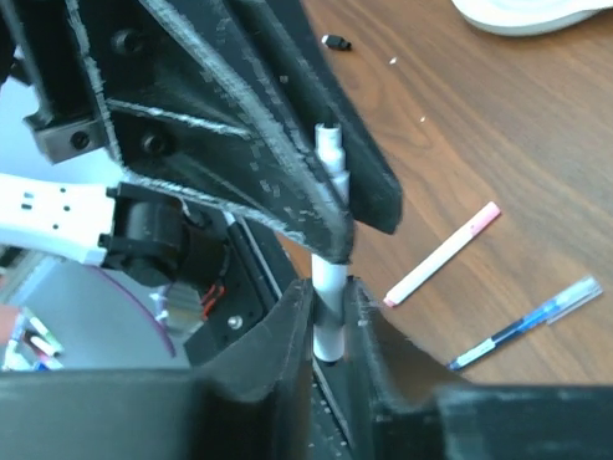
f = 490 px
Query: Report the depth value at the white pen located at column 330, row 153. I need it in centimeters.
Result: about 11.0 cm
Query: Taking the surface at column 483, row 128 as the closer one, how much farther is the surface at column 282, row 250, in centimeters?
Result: about 10.4 cm
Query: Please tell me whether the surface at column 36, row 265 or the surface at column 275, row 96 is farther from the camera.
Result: the surface at column 36, row 265
